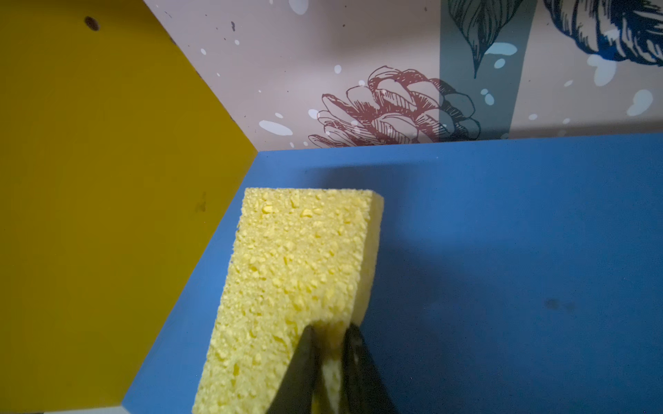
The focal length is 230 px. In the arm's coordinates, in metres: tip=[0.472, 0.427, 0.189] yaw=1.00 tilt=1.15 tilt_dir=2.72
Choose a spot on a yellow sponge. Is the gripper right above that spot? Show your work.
Yellow sponge: at (305, 255)
Where the gripper would land: (331, 337)
Offset right in the picture ~ -0.005 m
Offset up in the picture ~ 0.026 m
Picture right, in the arm's axes = (cos(yaw), sin(yaw)) = (cos(1.00), sin(1.00)) = (0.540, 0.841)
Picture up, in the arm's axes = (-sin(yaw), cos(yaw)) = (-0.841, 0.540)
Move = offset right * picture right + offset up * picture up = -0.005 * (0.540, 0.841) + 0.026 * (-0.841, 0.540) = (-0.025, 0.010) m
Goal = tip + move = (0.472, 0.427) + (-0.025, 0.010) = (0.447, 0.437) m
Length of the move = sqrt((-0.025)**2 + 0.010**2) = 0.027 m
Lined up (within 0.02 m)? 0.027 >= 0.02, so no
